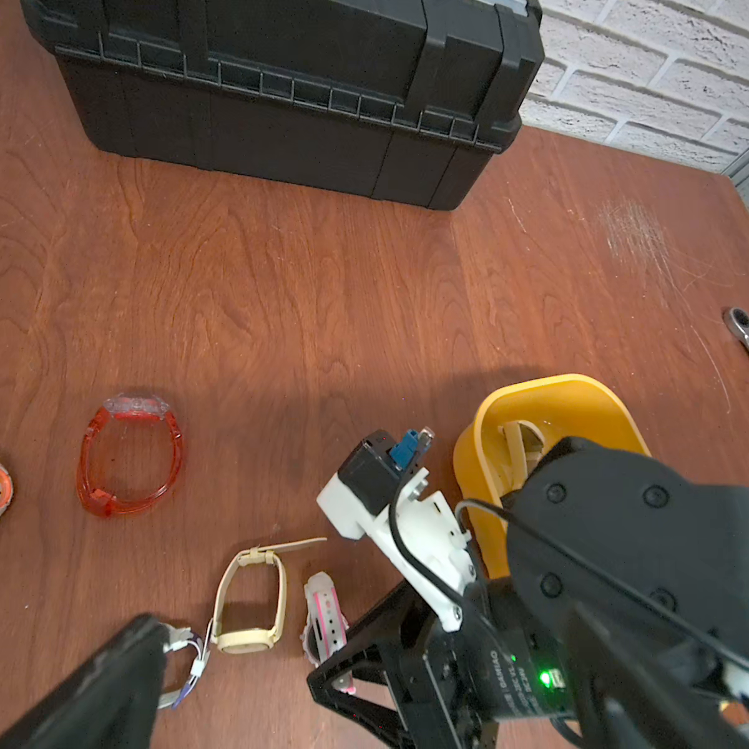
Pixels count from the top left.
[request] How distant is the translucent orange watch located at (126, 409) from the gripper fingertips?
[reply] 0.26 metres
[request] Q: how far are the fingertips from the storage box located at (363, 97)?
[reply] 0.39 metres
